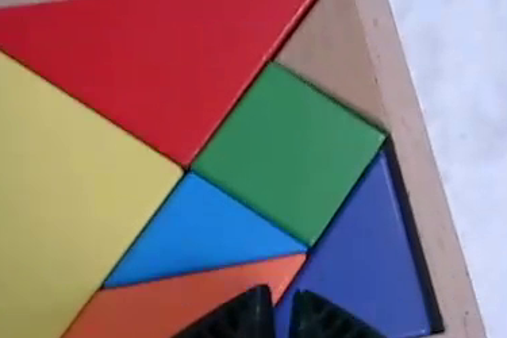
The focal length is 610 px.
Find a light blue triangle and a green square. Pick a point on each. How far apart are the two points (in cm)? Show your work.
Light blue triangle: at (204, 231), depth ≈ 14.1 cm
Green square: at (284, 149), depth ≈ 14.7 cm
Difference across the image ≈ 2.7 cm
Depth difference = 14.7 − 14.1 = 0.6 cm
Total distance = √(difference across the image² + depth difference²) = √(2.7² + 0.6²) = 2.8 cm
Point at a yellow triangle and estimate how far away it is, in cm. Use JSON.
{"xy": [42, 185], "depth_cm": 14.2}
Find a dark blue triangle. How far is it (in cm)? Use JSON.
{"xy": [364, 252], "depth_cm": 14.4}
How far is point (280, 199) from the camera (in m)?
0.14
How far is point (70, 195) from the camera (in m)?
0.14
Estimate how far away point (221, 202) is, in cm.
14.3
